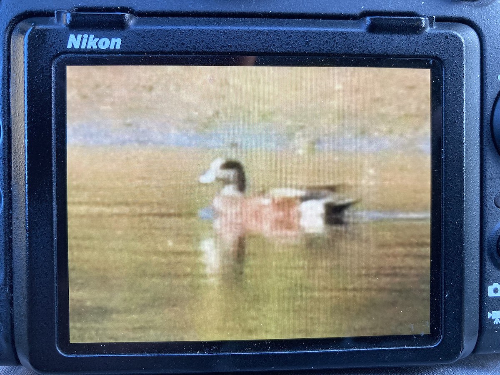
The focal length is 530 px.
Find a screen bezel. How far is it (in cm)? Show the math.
Position in the image: (249, 343)
Edge pixels: (57, 229), (441, 199)
Size in pixels = sqrt((441 - 57)^2 + (229 - 199)^2) = 385 px
True size ≈ 6.9 cm
Distance = focal length * true size / size in pixels = 530 * 6.9 / 385 = 9.5 cm
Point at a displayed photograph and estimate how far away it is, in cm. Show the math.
Position in the image: (248, 201)
Edge pixels: (68, 204), (428, 199)
Size in pixels = sqrt((428 - 68)^2 + (204 - 199)^2) = 360 px
True size ≈ 6.4 cm
Distance = focal length * true size / size in pixels = 530 * 6.4 / 360 = 9.4 cm
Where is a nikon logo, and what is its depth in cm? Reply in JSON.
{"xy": [92, 42], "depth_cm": 9.3}
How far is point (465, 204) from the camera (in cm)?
9.6
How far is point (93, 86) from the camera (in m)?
0.09
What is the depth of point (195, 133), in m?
0.09
